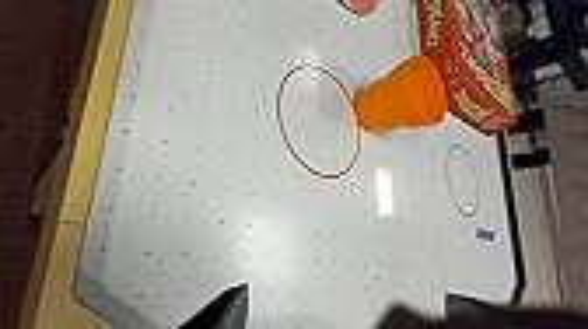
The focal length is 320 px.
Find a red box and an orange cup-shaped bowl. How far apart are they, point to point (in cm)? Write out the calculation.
Red box: pixel (467, 61), depth ≈ 52.2 cm
Orange cup-shaped bowl: pixel (404, 92), depth ≈ 32.7 cm
Difference across the image ≈ 19.7 cm
Depth difference = 52.2 - 32.7 = 19.5 cm
Straight-line distance = sqrt(difference across the image^2 + depth difference^2) = sqrt(19.7^2 + 19.5^2) = 27.7 cm
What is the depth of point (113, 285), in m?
0.199
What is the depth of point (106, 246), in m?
0.201
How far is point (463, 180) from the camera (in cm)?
56.1
